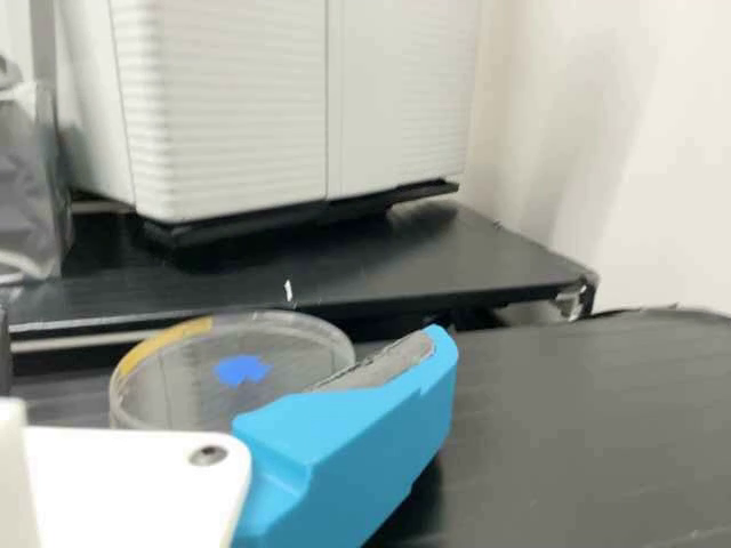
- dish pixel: (184, 383)
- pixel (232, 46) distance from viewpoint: 302 millimetres
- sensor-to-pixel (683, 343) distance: 226 millimetres
